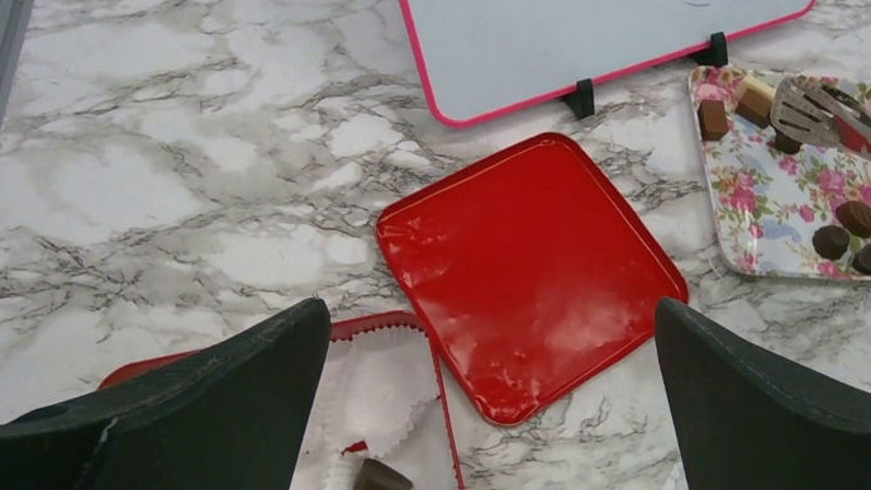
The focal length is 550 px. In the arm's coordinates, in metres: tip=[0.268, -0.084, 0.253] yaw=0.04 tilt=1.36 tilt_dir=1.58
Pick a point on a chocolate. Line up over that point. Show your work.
Chocolate: at (382, 486)
Spot straight below the gripper: (456, 426)
Gap right in the image ≈ -0.040 m
Gap up in the image ≈ -0.029 m
Image right, in the arm's axes = (cos(yaw), sin(yaw)) = (cos(0.04), sin(0.04)) = (0.999, 0.040)
Image up, in the arm's axes = (-sin(yaw), cos(yaw)) = (-0.040, 0.999)
Move = gap right × image right + gap up × image up = -0.040 × (0.999, 0.040) + (-0.029) × (-0.040, 0.999) = (-0.039, -0.031) m
New position = tip + move = (0.268, -0.084) + (-0.039, -0.031) = (0.229, -0.115) m
Length of the move = √((-0.039)² + (-0.031)²) = 0.050 m
Lined up to begin with (within 0.02 m)? 0.050 ≥ 0.02, so no
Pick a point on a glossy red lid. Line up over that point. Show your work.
Glossy red lid: at (536, 272)
Spot straight below the gripper: (456, 426)
Gap right in the image ≈ 0.056 m
Gap up in the image ≈ 0.120 m
Image right, in the arm's axes = (cos(yaw), sin(yaw)) = (cos(0.04), sin(0.04)) = (0.999, 0.040)
Image up, in the arm's axes = (-sin(yaw), cos(yaw)) = (-0.040, 0.999)
Move = gap right × image right + gap up × image up = 0.056 × (0.999, 0.040) + 0.120 × (-0.040, 0.999) = (0.051, 0.122) m
New position = tip + move = (0.268, -0.084) + (0.051, 0.122) = (0.319, 0.038) m
Length of the move = √(0.051² + 0.122²) = 0.132 m
Lined up to begin with (within 0.02 m)? 0.132 ≥ 0.02, so no
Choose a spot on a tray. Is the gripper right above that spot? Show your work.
Tray: at (777, 193)
Spot straight below the gripper: (456, 426)
Gap right in the image ≈ 0.272 m
Gap up in the image ≈ 0.207 m
Image right, in the arm's axes = (cos(yaw), sin(yaw)) = (cos(0.04), sin(0.04)) = (0.999, 0.040)
Image up, in the arm's axes = (-sin(yaw), cos(yaw)) = (-0.040, 0.999)
Move = gap right × image right + gap up × image up = 0.272 × (0.999, 0.040) + 0.207 × (-0.040, 0.999) = (0.263, 0.218) m
New position = tip + move = (0.268, -0.084) + (0.263, 0.218) = (0.531, 0.134) m
Length of the move = √(0.263² + 0.218²) = 0.342 m
Lined up (within 0.02 m)? 0.342 ≥ 0.02, so no
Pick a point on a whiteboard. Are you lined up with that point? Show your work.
Whiteboard: at (543, 9)
Spot straight below the gripper: (456, 426)
Gap right in the image ≈ 0.052 m
Gap up in the image ≈ 0.312 m
Image right, in the arm's axes = (cos(yaw), sin(yaw)) = (cos(0.04), sin(0.04)) = (0.999, 0.040)
Image up, in the arm's axes = (-sin(yaw), cos(yaw)) = (-0.040, 0.999)
Move = gap right × image right + gap up × image up = 0.052 × (0.999, 0.040) + 0.312 × (-0.040, 0.999) = (0.039, 0.314) m
New position = tip + move = (0.268, -0.084) + (0.039, 0.314) = (0.307, 0.230) m
Length of the move = √(0.039² + 0.314²) = 0.316 m
Lined up (within 0.02 m)? 0.316 ≥ 0.02, so no
